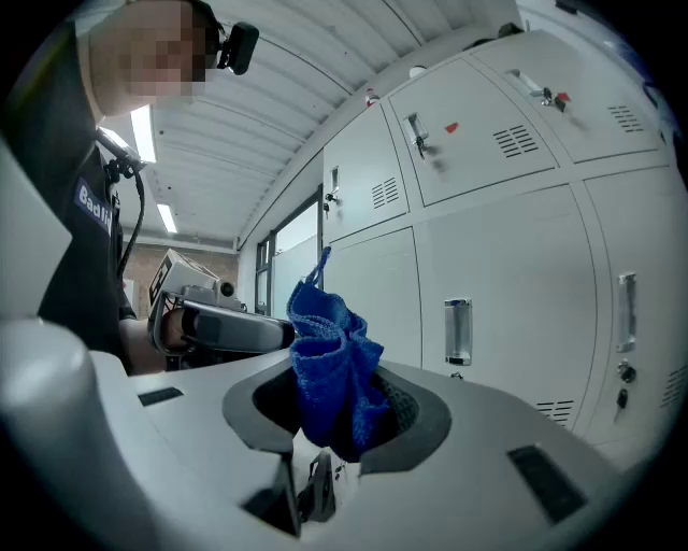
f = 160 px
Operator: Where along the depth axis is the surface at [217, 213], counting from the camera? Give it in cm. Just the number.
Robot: 258
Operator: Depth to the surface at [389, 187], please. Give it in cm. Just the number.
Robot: 34
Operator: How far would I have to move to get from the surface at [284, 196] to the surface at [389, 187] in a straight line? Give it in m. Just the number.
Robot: 2.18
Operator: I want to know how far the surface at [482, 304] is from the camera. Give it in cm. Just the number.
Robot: 20
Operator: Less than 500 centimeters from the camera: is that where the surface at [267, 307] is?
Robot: yes
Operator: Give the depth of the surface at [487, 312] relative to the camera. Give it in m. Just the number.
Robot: 0.19
